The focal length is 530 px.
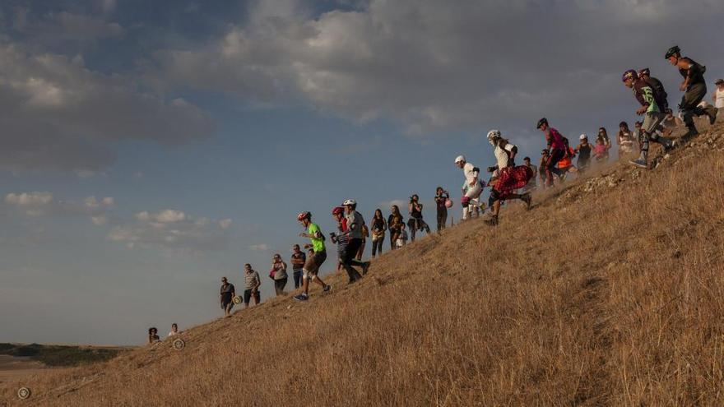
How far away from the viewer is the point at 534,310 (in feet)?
19.2

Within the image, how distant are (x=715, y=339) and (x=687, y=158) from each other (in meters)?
8.65

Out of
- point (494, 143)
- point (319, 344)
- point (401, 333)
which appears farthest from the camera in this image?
point (494, 143)

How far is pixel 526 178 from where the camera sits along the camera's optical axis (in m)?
12.8

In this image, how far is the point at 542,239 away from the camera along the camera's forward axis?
396 inches

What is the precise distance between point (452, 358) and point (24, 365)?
31.9 meters

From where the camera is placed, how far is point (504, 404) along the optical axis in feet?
13.0

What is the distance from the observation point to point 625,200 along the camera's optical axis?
975 centimetres

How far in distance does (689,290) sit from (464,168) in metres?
9.81

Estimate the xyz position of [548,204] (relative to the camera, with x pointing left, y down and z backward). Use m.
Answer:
(-4.79, 0.02, -13.55)

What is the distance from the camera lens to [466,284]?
852 cm

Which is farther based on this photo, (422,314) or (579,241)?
(579,241)

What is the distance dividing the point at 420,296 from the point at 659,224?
12.1 ft

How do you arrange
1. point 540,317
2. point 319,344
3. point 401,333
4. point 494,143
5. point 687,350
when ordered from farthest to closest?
1. point 494,143
2. point 319,344
3. point 401,333
4. point 540,317
5. point 687,350

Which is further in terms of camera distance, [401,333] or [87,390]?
[87,390]

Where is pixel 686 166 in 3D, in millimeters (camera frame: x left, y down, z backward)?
(-6547, -747, -10641)

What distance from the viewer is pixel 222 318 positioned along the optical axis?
20.5m

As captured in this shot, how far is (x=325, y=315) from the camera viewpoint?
391 inches

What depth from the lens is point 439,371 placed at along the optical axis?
195 inches

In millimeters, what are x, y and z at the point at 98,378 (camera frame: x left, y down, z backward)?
(7876, 5235, -15758)

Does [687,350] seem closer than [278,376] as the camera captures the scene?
Yes

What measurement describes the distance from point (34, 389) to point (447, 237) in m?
14.2

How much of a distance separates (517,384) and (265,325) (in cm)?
1035
